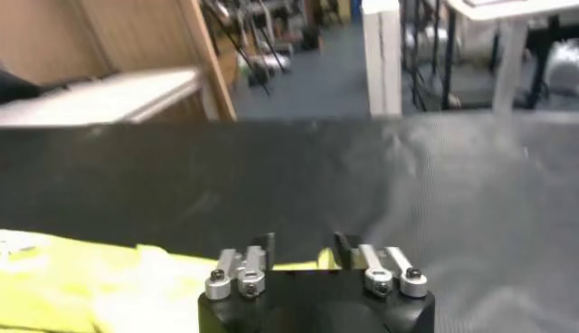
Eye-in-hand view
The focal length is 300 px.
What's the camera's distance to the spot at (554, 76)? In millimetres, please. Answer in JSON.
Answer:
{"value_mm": 2017}
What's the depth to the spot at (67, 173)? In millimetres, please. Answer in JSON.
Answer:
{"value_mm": 538}
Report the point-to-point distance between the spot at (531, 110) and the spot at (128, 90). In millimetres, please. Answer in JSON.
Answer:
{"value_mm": 2272}
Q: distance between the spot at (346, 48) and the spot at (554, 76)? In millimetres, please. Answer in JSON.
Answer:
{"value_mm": 2951}
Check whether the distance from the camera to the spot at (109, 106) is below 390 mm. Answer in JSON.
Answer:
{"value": false}
